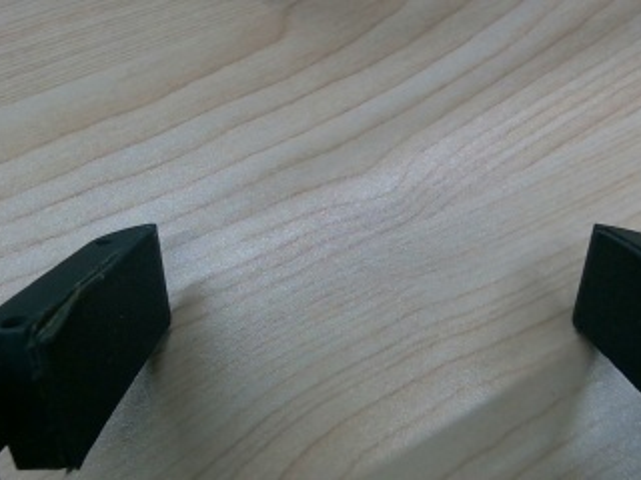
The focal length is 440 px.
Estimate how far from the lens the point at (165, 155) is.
I'd say 15.2 centimeters.

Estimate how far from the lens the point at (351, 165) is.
I'd say 15.0 centimeters.

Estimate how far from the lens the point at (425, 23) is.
I'd say 18.0 centimeters.

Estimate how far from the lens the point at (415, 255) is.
I'd say 13.5 centimeters.

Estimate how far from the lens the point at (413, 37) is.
I'd say 17.6 centimeters.

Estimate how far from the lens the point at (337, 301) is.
I'd say 12.9 centimeters.

